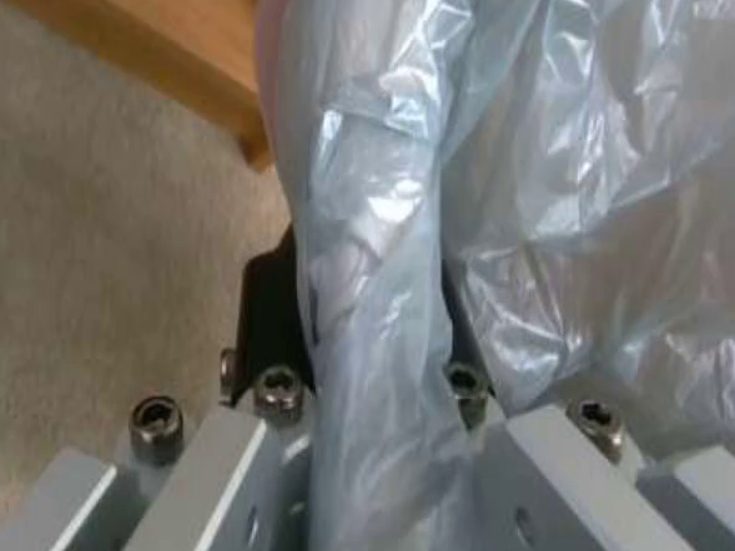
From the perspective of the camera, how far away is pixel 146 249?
40.7 cm

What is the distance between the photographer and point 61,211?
37.0cm

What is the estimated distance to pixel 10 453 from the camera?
32.8cm

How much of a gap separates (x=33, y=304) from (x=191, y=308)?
10.9 centimetres

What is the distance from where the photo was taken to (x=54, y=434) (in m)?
0.346

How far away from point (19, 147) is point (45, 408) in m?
0.125

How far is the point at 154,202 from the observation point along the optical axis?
417 mm

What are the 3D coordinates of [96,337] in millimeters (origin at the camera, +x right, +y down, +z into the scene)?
(-174, 30, 373)

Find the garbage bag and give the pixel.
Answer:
(378, 330)

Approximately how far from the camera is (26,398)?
33.8 cm

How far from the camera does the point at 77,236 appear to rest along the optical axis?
0.375 m

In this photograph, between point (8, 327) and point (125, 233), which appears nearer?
point (8, 327)

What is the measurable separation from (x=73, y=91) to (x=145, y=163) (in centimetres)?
6.1

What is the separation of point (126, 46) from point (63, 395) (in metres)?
0.176

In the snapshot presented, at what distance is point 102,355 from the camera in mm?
374

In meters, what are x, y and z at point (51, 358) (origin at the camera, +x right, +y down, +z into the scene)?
(-0.193, 0.039, 0.352)
